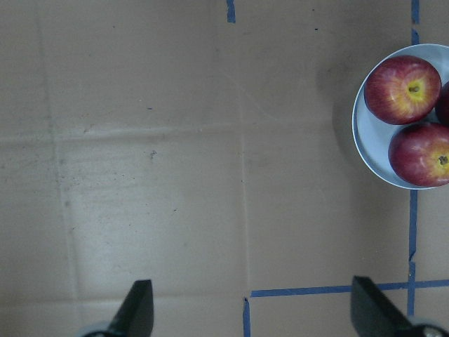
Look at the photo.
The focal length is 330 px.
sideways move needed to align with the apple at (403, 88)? 17.9 cm to the right
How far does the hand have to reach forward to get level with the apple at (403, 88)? 21.0 cm
